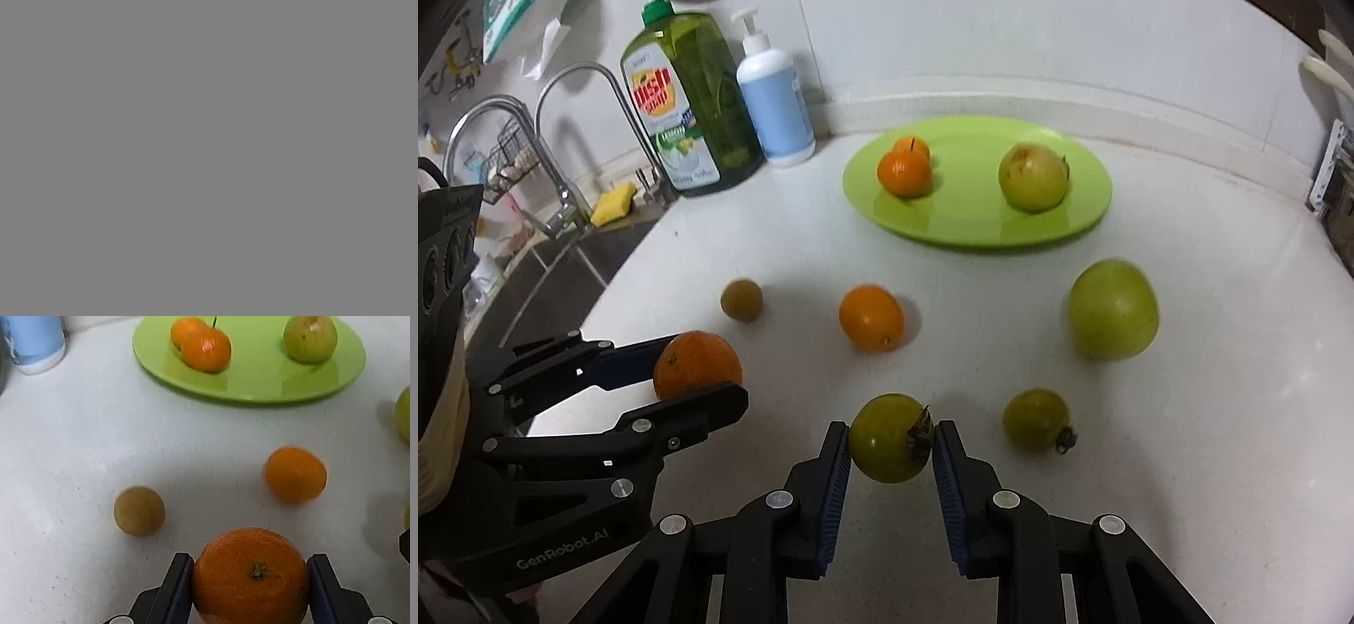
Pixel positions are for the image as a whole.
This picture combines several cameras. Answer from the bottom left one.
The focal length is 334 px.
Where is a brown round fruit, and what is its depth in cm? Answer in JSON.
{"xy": [139, 511], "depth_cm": 16.2}
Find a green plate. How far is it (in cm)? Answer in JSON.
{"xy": [254, 386], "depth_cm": 24.9}
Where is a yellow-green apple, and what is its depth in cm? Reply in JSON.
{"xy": [310, 335], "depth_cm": 25.9}
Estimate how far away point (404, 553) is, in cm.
13.4
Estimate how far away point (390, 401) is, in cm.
27.4
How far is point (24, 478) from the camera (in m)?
0.19
